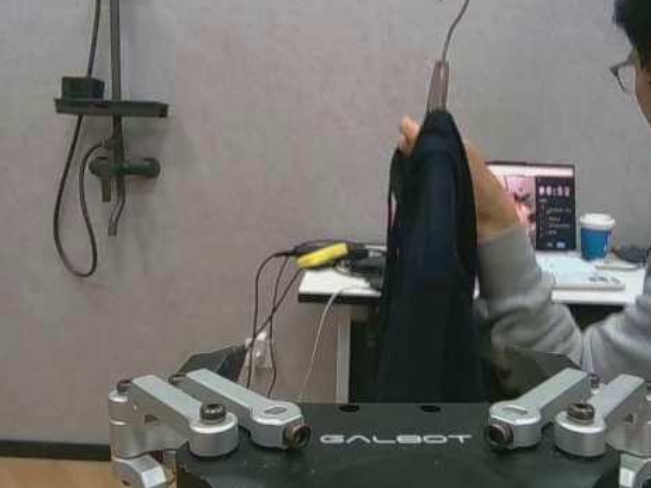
* **pixel <42, 327> distance to camera:** 1.59 m
* **which farther pixel <546, 261> vs pixel <163, 316>:** Pixel <163, 316>
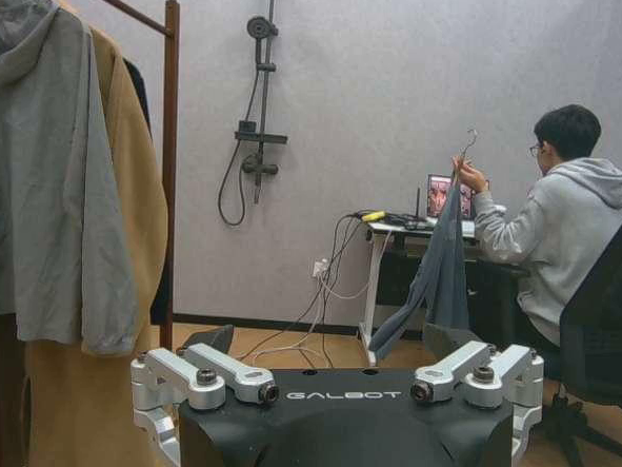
* **pixel <82, 180> distance to camera:** 0.67 m
* **which farther the teal-green garment at pixel <439, 279> vs pixel <520, 43>:** Pixel <520, 43>
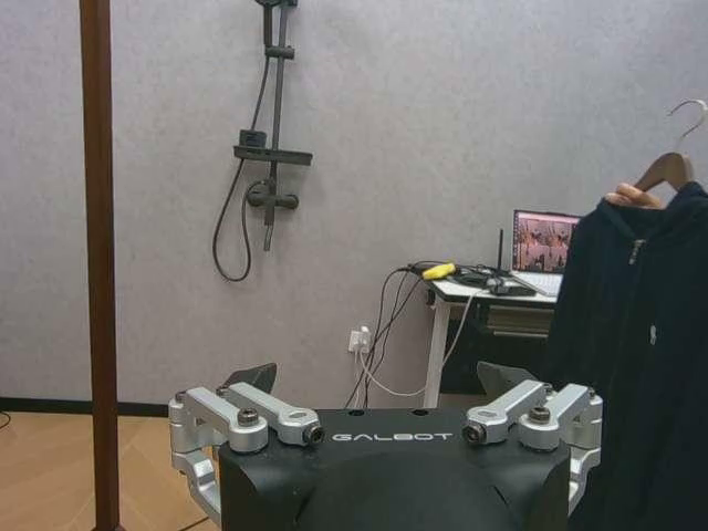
* **the garment at pixel <636, 354> distance to camera:** 0.67 m
